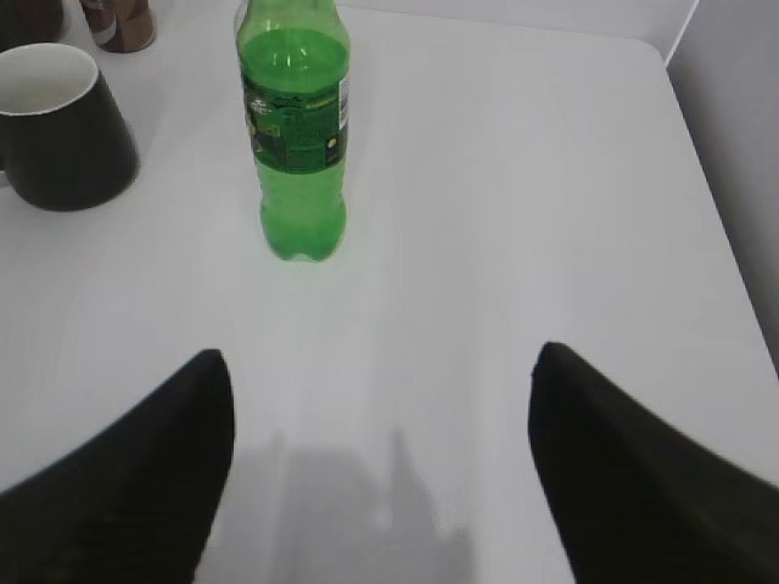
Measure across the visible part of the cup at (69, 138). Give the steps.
True size ≈ 11.1 cm
Opposite edges: (69, 46), (69, 209)
Size in pixels = 209 - 46 = 163 px
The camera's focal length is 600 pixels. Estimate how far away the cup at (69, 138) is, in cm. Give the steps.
Depth = focal length * true size / size in pixels = 600 * 11.1 / 163 = 40.9 cm
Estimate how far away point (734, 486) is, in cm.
7.2
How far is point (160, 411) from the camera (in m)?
0.09
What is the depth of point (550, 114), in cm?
53.0
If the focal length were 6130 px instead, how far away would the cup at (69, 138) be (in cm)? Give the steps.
Depth = focal length * true size / size in pixels = 6130 * 11.1 / 163 = 417.4 cm
